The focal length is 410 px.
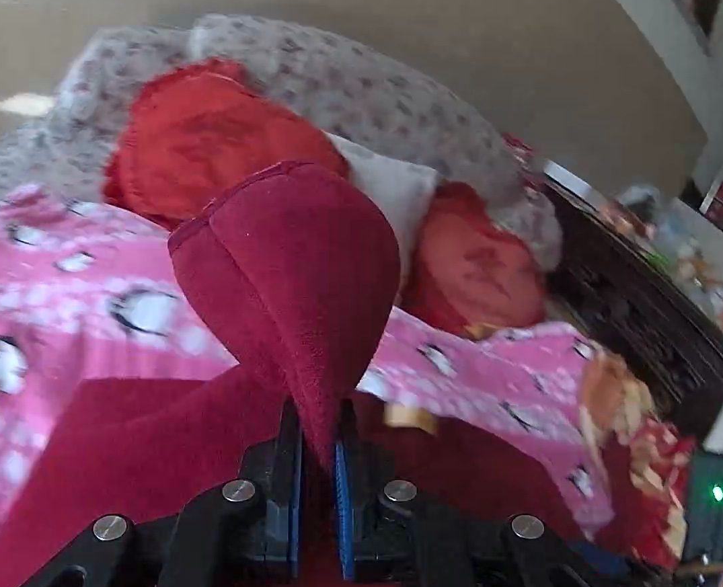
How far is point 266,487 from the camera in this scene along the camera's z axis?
0.074 metres

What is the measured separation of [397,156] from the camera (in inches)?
35.18

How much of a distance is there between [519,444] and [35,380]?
1.403ft

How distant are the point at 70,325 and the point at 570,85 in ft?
5.350

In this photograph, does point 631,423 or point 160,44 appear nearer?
point 631,423

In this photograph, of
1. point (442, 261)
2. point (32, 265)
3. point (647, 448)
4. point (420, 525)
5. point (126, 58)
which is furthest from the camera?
point (442, 261)

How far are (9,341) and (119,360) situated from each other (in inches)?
3.40

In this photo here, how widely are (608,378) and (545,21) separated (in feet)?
3.930

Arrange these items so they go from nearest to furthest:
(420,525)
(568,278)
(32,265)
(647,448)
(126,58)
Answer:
(420,525)
(32,265)
(647,448)
(126,58)
(568,278)

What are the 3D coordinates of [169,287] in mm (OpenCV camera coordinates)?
(-152, -6, 305)

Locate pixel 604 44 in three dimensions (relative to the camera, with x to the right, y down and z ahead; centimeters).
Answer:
(95.9, -95.2, 117.1)

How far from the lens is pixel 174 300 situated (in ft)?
0.976

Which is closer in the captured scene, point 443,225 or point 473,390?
point 473,390

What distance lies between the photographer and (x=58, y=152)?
0.596 m

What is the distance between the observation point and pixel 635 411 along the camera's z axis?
0.569 meters

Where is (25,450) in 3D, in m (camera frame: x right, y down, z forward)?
(-0.203, 0.095, 0.178)

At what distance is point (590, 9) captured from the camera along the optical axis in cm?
107.4

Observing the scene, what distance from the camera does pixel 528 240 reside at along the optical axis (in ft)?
3.683

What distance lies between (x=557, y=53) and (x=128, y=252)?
4.874 feet

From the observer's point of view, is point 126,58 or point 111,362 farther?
point 126,58

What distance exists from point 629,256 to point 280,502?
4.452ft

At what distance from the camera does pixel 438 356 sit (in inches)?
17.80

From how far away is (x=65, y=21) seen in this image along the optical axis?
707 mm
